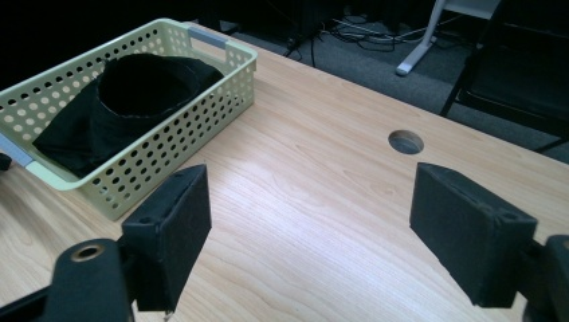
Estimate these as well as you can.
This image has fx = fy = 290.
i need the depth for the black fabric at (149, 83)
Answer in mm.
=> Maybe 376mm.
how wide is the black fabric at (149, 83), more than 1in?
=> yep
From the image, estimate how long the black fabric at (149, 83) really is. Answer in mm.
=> 225mm, roughly.
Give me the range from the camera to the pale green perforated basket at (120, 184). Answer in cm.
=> 31.0cm from the camera.
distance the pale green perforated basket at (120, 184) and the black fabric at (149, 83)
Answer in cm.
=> 14.2cm or so.
